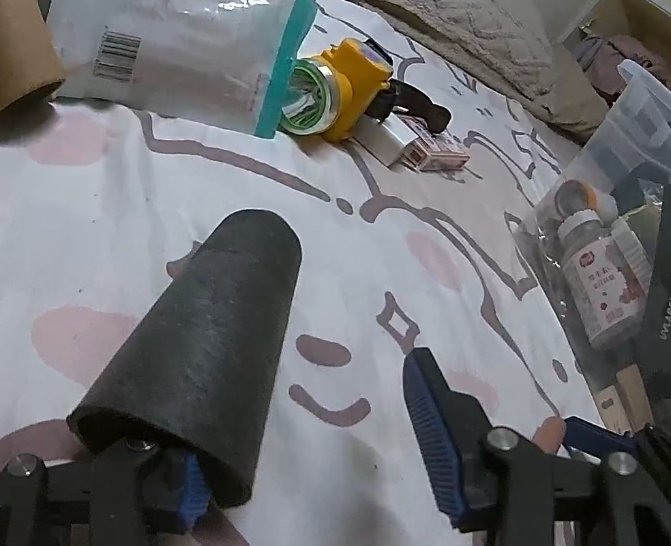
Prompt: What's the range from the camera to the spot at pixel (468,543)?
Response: I'd say 5.4 in.

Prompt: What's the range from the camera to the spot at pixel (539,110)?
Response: I'd say 36.2 in.

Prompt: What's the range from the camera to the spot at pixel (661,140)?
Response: I'd say 9.6 in.

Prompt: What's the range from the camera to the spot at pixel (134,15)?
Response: I'd say 6.3 in.

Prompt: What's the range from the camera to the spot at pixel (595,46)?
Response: I'd say 44.3 in.

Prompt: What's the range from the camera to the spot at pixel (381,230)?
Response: I'd say 9.7 in.

